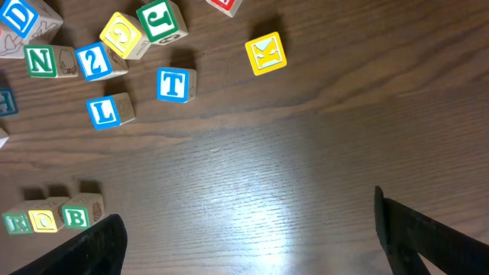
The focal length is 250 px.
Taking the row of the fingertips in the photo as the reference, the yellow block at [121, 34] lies above it.
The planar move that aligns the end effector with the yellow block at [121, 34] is 11.1 centimeters left and 6.2 centimeters up.
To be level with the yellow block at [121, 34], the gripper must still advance 16.9 centimeters.
